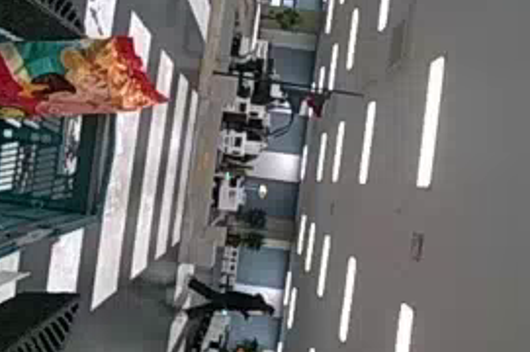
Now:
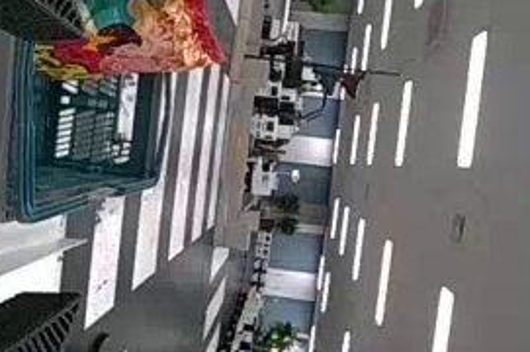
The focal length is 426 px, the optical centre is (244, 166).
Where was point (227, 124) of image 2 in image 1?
[194, 140]
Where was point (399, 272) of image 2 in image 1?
[363, 289]
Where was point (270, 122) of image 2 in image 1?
[238, 137]
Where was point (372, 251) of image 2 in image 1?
[337, 268]
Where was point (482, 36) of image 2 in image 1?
[439, 61]
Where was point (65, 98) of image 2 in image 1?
[8, 131]
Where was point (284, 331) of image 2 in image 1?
[250, 348]
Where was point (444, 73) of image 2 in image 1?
[405, 95]
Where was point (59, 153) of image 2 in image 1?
[0, 187]
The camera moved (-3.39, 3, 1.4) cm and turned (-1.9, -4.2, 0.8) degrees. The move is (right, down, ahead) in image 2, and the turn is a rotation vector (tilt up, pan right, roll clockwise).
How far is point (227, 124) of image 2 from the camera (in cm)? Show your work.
Same point in image 1: (194, 140)
Lens distortion: small
Corrected for the turn = (194, 140) rotated by (1.9, 4.2, -0.8) degrees = (225, 126)
Shift in x = 225 - 227 = -2 px, too small to triangulate
Depth ≈ 668.2 cm
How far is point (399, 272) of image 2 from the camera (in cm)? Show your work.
Same point in image 1: (363, 289)
Lens distortion: small
Corrected for the turn = (363, 289) rotated by (1.9, 4.2, -0.8) degrees = (398, 275)
Shift in y = 275 - 272 = 3 px, too small to triangulate
Depth ≈ 569.6 cm
